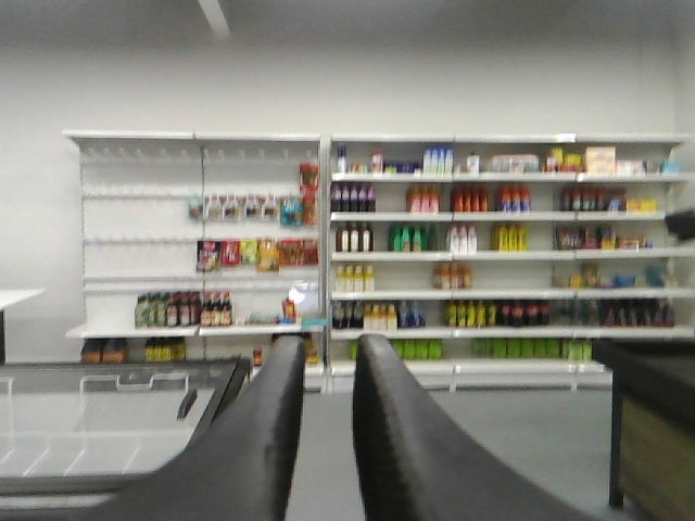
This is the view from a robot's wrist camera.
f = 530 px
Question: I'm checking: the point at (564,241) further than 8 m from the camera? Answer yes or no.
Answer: no

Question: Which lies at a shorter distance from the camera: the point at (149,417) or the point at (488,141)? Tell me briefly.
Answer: The point at (149,417) is the nearer one.

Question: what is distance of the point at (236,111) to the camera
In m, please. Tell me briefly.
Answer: Estimated at 4.27 m.

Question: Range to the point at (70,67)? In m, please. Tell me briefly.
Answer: That's 4.25 m.

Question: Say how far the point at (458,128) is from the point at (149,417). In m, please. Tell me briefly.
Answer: The distance is about 3.56 m.

